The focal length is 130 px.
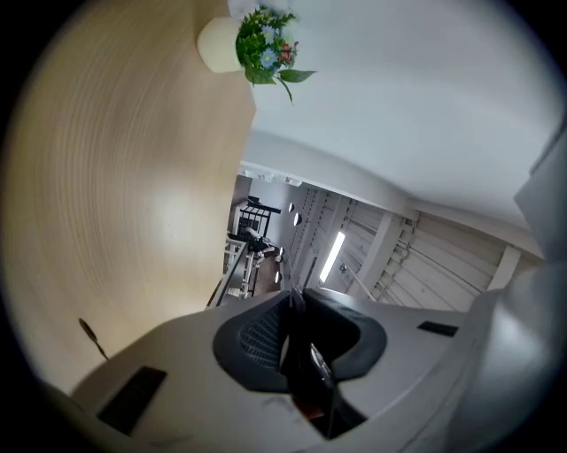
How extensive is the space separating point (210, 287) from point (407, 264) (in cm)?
237.5

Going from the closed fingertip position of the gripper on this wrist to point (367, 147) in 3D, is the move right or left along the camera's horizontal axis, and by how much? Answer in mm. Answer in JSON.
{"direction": "right", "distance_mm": 435}

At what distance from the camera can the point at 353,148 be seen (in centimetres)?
78.9

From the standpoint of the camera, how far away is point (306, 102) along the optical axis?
44.8 cm

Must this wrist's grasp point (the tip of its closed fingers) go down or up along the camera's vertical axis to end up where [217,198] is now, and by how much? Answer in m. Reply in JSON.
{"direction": "up", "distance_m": 0.150}

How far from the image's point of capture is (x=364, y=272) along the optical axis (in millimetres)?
2000

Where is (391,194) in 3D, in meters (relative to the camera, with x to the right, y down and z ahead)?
(1.140, -0.331, 1.359)

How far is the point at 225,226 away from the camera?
2.229ft

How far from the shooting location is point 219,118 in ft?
0.997

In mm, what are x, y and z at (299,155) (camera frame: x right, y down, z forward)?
(49, -609, 1133)

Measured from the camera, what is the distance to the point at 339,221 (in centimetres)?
382.1

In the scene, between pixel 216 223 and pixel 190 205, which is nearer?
pixel 190 205

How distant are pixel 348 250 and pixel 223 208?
319.6 centimetres

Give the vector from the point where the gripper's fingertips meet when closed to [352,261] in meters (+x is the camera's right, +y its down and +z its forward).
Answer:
(1.354, 0.879, 2.832)

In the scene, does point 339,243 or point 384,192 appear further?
point 339,243

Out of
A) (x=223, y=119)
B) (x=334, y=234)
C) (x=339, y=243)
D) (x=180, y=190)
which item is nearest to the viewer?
(x=180, y=190)

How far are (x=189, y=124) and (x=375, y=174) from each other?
1.435 metres

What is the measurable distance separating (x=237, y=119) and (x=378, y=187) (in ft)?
4.787

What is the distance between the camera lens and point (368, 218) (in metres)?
2.729

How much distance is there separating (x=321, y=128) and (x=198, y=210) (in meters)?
0.738

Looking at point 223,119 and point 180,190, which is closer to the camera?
point 180,190

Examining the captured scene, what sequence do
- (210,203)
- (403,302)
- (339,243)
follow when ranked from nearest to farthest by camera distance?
(210,203)
(403,302)
(339,243)

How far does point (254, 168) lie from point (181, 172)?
5.231 ft

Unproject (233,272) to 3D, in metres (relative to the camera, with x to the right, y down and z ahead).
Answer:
(-0.597, 0.491, 1.194)

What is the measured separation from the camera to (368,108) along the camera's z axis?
0.363m

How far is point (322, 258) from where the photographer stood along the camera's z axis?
414.3 centimetres

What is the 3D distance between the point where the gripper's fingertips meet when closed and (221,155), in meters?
0.501
